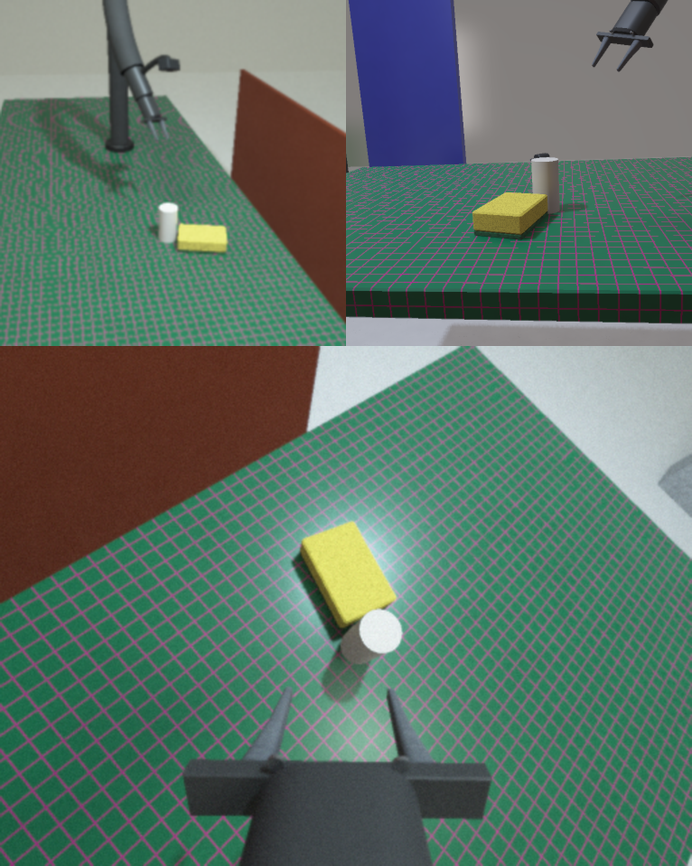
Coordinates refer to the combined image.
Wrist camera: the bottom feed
Say the depth of the cylinder seen at (372,637). Answer in centimeters. Roughly is fine.
28 centimetres
In this picture, how far from the camera is the sponge seen at (346,574)? Answer in centimeters. Roughly is fine.
34 centimetres
Where along the depth axis is the surface at (618,682), counting from the camera? Answer in centimeters. Roughly is fine.
42 centimetres
How far off is the surface at (671,558) from whoever took this picture? Answer in centimeters. Roughly is fine.
51 centimetres
What is the Euclidean distance between the surface at (618,682) and the sponge seen at (346,574)? Answer in centimeters. Roughly is fine.
38 centimetres
